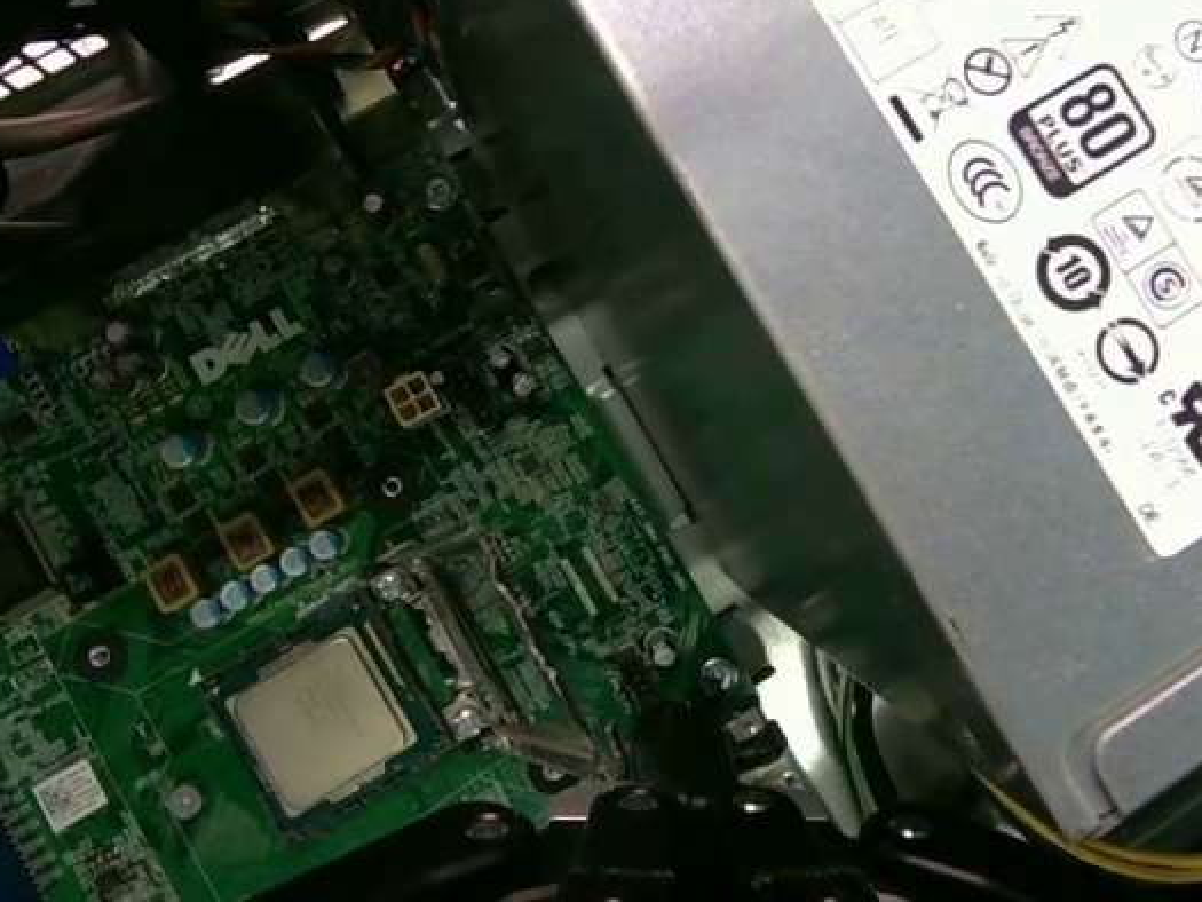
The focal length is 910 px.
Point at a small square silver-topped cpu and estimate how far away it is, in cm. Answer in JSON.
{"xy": [326, 724], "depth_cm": 20.0}
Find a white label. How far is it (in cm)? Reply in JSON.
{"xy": [1104, 60], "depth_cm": 8.2}
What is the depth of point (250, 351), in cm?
21.3
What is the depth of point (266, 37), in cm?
17.3
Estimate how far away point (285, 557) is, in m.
0.200
